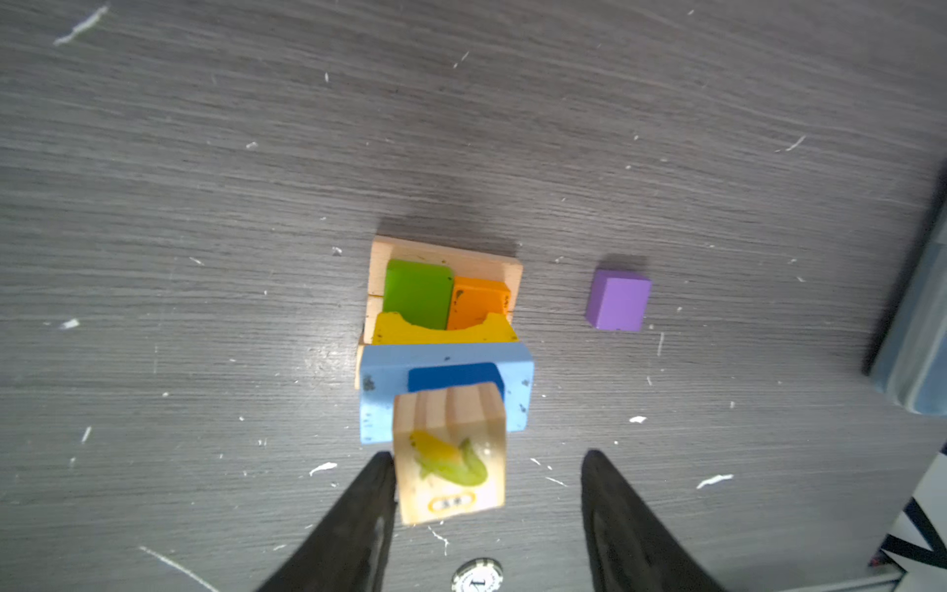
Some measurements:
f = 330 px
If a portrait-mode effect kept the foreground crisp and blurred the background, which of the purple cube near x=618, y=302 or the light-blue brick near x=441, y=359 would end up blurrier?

the purple cube

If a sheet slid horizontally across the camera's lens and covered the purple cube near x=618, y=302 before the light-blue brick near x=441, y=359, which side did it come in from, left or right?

right

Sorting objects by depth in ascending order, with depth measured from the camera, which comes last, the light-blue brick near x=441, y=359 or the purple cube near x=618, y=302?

the purple cube

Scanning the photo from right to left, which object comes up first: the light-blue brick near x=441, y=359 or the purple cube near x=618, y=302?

the purple cube

